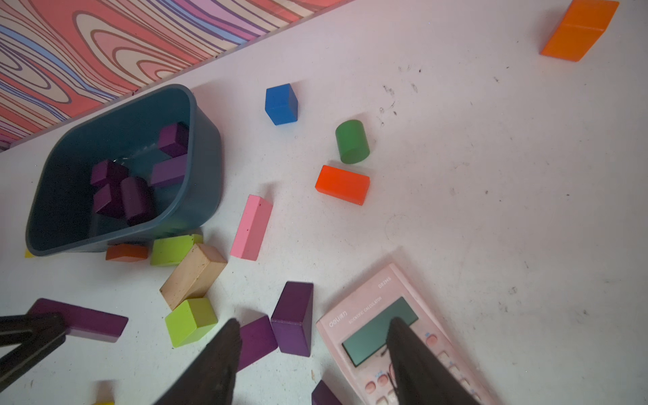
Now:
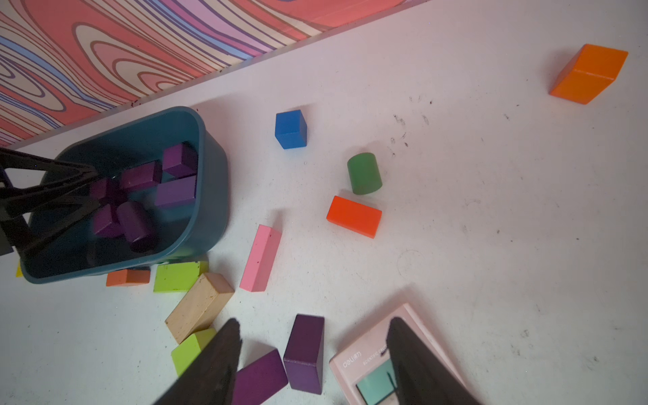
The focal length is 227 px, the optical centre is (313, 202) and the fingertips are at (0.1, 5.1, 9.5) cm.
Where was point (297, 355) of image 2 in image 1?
[285, 316]
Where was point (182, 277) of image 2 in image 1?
[177, 249]
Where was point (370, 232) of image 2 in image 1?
[359, 199]
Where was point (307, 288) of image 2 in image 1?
[297, 256]
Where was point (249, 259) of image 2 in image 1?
[239, 227]
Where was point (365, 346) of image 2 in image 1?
[351, 306]
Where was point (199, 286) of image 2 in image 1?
[191, 255]
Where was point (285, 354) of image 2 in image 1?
[272, 315]
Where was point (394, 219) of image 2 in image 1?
[382, 186]
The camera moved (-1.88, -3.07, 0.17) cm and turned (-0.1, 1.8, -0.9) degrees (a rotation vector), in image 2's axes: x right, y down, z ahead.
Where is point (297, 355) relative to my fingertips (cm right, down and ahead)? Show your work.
Same point in image 1: (285, 316)
Lens distortion: small
Without the rotation = (285, 316) rotated by (0.1, -1.8, 0.9) degrees = (276, 316)
Shift in y = 316 - 355 = -39 px
Pixels from centre = 316 - 202 = 114 px
Depth = (focal length * move down - pixels from centre * move ahead) / shift = (227 * (-3.07) - 114 * 0.17) / (-39) = (-696.89 - 19.38) / (-39) = -716.27 / (-39) = 18.4 cm
Right of the camera: about -1.2 cm
Down from the camera: about 11.6 cm
Offset = (right, down, depth) - fingertips = (-1.2, 11.6, 18.4) - (0.1, 5.1, 9.5) = (-1.3, 6.5, 8.9) cm
Between the fingers? no
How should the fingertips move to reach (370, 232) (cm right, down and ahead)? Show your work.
Same point in image 1: (359, 199)
Lens distortion: small, but non-square pixels can throw off triangulation
Estimated depth: about 22.0 cm
Right of the camera: about 5.6 cm
Down from the camera: about 2.7 cm
Offset = (right, down, depth) - fingertips = (5.6, 2.7, 22.0) - (0.1, 5.1, 9.5) = (5.5, -2.4, 12.5) cm
Between the fingers? no
